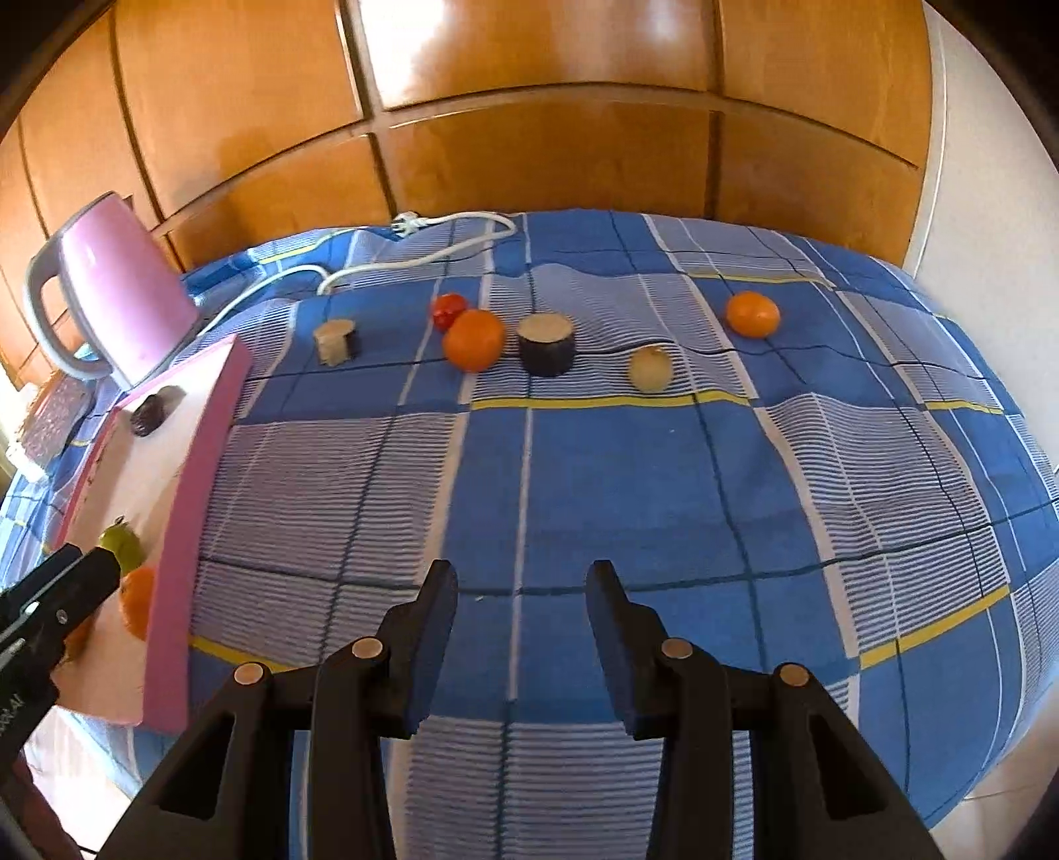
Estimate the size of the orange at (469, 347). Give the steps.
Actual size ≈ 3.8 cm
Edges: (456, 366), (494, 314)
Size in pixels = √((494 - 456)² + (366 - 314)²) = 64 px
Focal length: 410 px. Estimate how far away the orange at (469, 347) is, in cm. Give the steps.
Depth = focal length · actual size / size in pixels = 410 · 3.8 / 64 = 24.3 cm
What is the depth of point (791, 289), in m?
0.276
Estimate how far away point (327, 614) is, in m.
0.151
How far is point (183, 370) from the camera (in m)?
0.264
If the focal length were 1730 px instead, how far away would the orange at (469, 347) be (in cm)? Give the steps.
Depth = focal length · actual size / size in pixels = 1730 · 3.8 / 64 = 102.7 cm
